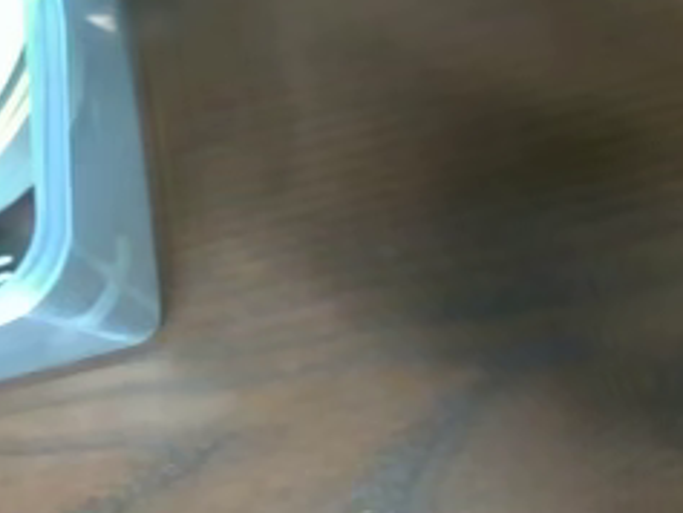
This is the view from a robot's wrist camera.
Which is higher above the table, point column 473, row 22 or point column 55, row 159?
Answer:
The one that's higher is point column 55, row 159.
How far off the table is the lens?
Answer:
The lens's height over the table is 27.6 cm.
